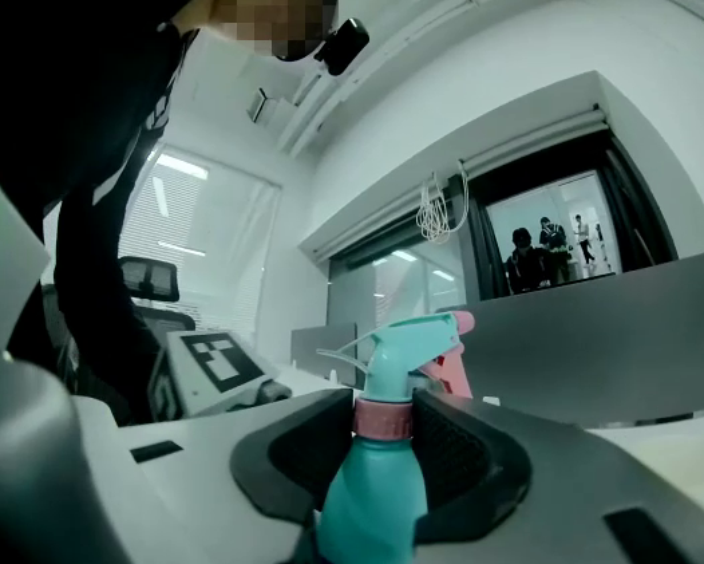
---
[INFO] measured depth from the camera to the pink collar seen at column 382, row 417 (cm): 9
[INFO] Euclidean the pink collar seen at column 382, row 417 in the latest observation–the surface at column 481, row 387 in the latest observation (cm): 37
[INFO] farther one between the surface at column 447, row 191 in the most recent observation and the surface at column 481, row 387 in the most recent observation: surface at column 447, row 191 in the most recent observation
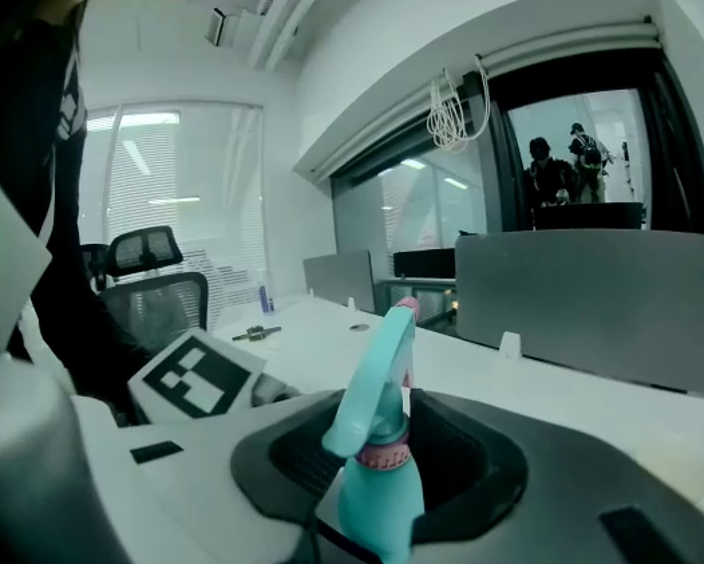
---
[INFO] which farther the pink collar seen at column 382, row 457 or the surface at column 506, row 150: surface at column 506, row 150
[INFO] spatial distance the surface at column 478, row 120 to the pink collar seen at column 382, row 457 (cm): 99
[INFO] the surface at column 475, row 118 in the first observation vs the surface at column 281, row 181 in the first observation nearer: surface at column 475, row 118 in the first observation
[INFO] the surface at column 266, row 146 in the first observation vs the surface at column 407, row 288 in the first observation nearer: surface at column 407, row 288 in the first observation
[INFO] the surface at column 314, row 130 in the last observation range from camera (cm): 117
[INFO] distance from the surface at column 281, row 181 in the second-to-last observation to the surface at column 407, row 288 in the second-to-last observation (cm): 152
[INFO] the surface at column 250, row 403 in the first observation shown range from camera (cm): 12
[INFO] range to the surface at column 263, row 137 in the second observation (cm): 137
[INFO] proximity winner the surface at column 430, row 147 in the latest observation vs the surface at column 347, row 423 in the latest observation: surface at column 347, row 423 in the latest observation
